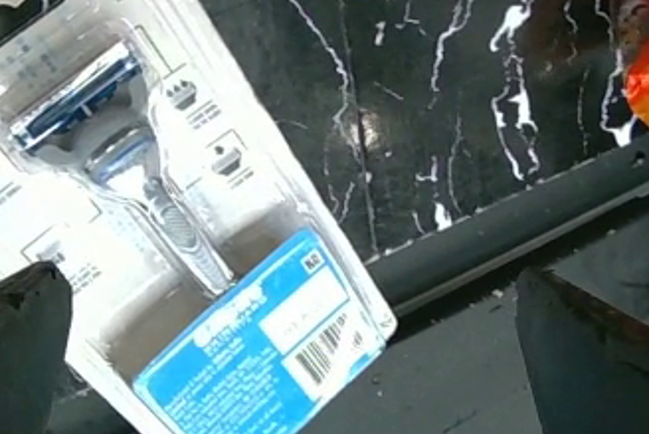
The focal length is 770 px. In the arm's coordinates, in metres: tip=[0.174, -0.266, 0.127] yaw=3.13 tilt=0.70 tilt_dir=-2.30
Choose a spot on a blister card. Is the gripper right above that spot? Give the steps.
Blister card: at (139, 226)
Spot straight below the gripper: (139, 144)
Gap right in the picture ~ 0.002 m
Gap up in the picture ~ -0.033 m
Picture right, in the arm's axes = (cos(yaw), sin(yaw)) = (cos(3.13), sin(3.13)) = (-1.000, 0.012)
Picture up, in the arm's axes = (-sin(yaw), cos(yaw)) = (-0.012, -1.000)
Move = gap right * picture right + gap up * picture up = 0.002 * (-1.000, 0.012) + (-0.033) * (-0.012, -1.000) = (-0.002, 0.033) m
Goal = tip + move = (0.174, -0.266) + (-0.002, 0.033) = (0.172, -0.233) m
Length of the move = sqrt((-0.002)**2 + 0.033**2) = 0.033 m
Lined up (within 0.02 m)? 0.033 >= 0.02, so no
